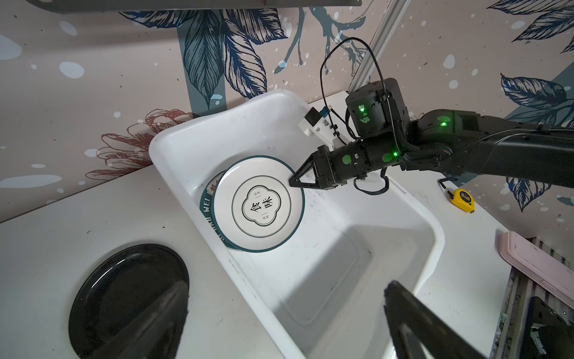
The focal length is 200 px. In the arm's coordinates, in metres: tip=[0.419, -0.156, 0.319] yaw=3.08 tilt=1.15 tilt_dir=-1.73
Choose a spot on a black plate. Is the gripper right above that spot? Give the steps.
Black plate: at (140, 272)
Where the gripper would land: (246, 331)
Gap right in the image ≈ -0.180 m
Gap up in the image ≈ 0.073 m
Image right, in the arm's axes = (cos(yaw), sin(yaw)) = (cos(3.08), sin(3.08)) = (-0.998, 0.062)
Image up, in the arm's axes = (-sin(yaw), cos(yaw)) = (-0.062, -0.998)
Move = gap right * image right + gap up * image up = -0.180 * (-0.998, 0.062) + 0.073 * (-0.062, -0.998) = (0.175, -0.084) m
Goal = tip + move = (0.419, -0.156) + (0.175, -0.084) = (0.594, -0.240) m
Distance to move = sqrt(0.175^2 + (-0.084)^2) = 0.194 m
Lined up (within 0.02 m)? 0.194 >= 0.02, so no
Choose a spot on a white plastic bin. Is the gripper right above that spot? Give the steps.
White plastic bin: at (311, 286)
Where the gripper would land: (246, 331)
Gap right in the image ≈ 0.116 m
Gap up in the image ≈ 0.065 m
Image right, in the arm's axes = (cos(yaw), sin(yaw)) = (cos(3.08), sin(3.08)) = (-0.998, 0.062)
Image up, in the arm's axes = (-sin(yaw), cos(yaw)) = (-0.062, -0.998)
Move = gap right * image right + gap up * image up = 0.116 * (-0.998, 0.062) + 0.065 * (-0.062, -0.998) = (-0.120, -0.058) m
Goal = tip + move = (0.419, -0.156) + (-0.120, -0.058) = (0.299, -0.214) m
Distance to move = sqrt((-0.120)^2 + (-0.058)^2) = 0.133 m
Lined up (within 0.02 m)? 0.133 >= 0.02, so no
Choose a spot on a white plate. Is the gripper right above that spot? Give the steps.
White plate: at (258, 207)
Where the gripper would land: (246, 331)
Gap right in the image ≈ 0.002 m
Gap up in the image ≈ 0.196 m
Image right, in the arm's axes = (cos(yaw), sin(yaw)) = (cos(3.08), sin(3.08)) = (-0.998, 0.062)
Image up, in the arm's axes = (-sin(yaw), cos(yaw)) = (-0.062, -0.998)
Move = gap right * image right + gap up * image up = 0.002 * (-0.998, 0.062) + 0.196 * (-0.062, -0.998) = (-0.014, -0.195) m
Goal = tip + move = (0.419, -0.156) + (-0.014, -0.195) = (0.405, -0.351) m
Distance to move = sqrt((-0.014)^2 + (-0.195)^2) = 0.196 m
Lined up (within 0.02 m)? 0.196 >= 0.02, so no
